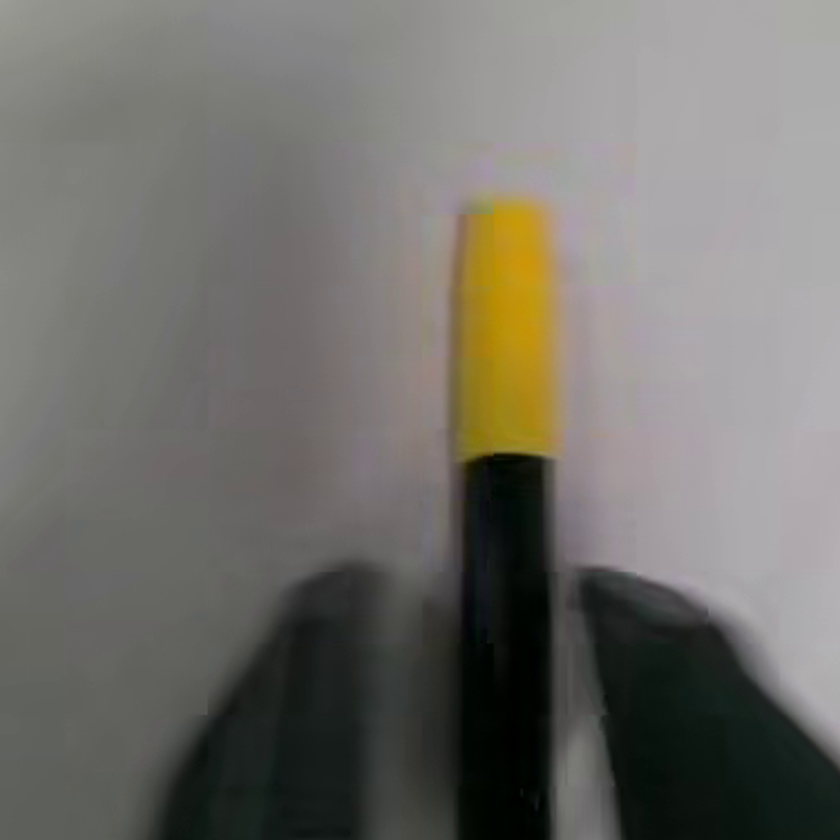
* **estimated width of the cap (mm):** 13
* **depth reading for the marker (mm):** 90
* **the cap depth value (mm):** 105
